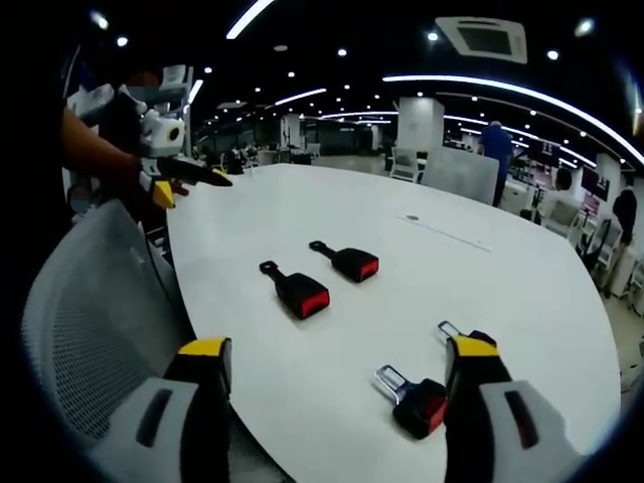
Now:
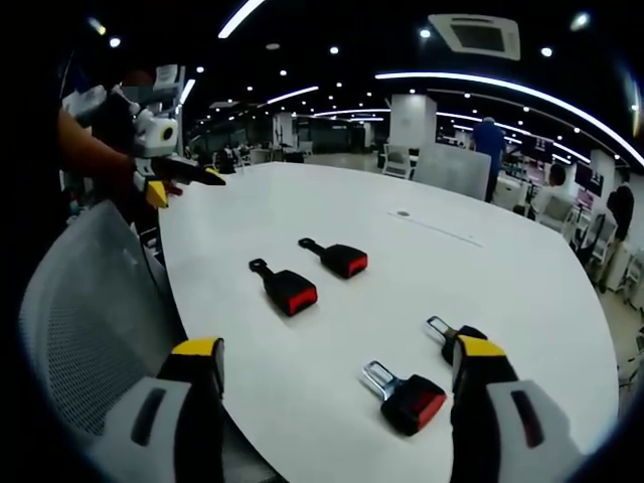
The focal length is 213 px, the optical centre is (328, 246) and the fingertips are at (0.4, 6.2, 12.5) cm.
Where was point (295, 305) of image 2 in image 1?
[307, 308]
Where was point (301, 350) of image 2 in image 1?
[313, 354]
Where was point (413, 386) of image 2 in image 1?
[424, 390]
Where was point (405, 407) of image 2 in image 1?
[417, 410]
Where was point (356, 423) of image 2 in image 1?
[367, 426]
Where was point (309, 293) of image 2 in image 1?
[321, 296]
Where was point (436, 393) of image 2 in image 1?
[444, 397]
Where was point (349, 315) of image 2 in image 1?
[361, 319]
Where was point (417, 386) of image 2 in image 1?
[428, 390]
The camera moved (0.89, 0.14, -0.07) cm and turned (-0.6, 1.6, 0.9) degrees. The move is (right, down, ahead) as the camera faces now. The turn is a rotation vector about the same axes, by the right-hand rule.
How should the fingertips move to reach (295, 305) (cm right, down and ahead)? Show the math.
In image 1: (307, 308)
Lens distortion: small
Without the rotation = (307, 308) rotated by (0.6, -1.6, -0.9) degrees = (302, 306)
Parallax in x = 302 - 295 = 7 px, too small to triangulate
Estimated depth ≈ 25.2 cm
Right of the camera ≈ -4.1 cm
Down from the camera ≈ 7.2 cm
Offset = (right, down, depth) - fingertips = (-4.1, 7.2, 25.2) - (0.4, 6.2, 12.5) = (-4.5, 1.0, 12.7) cm
Between the fingers? no
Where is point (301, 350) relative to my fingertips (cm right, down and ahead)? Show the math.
In image 1: (313, 354)
Lens distortion: small
Without the rotation = (313, 354) rotated by (0.6, -1.6, -0.9) degrees = (309, 352)
Parallax in x = 309 - 301 = 8 px, too small to triangulate
Estimated depth ≈ 21.3 cm
Right of the camera ≈ -3.0 cm
Down from the camera ≈ 11.5 cm
Offset = (right, down, depth) - fingertips = (-3.0, 11.5, 21.3) - (0.4, 6.2, 12.5) = (-3.4, 5.3, 8.8) cm
Between the fingers? no
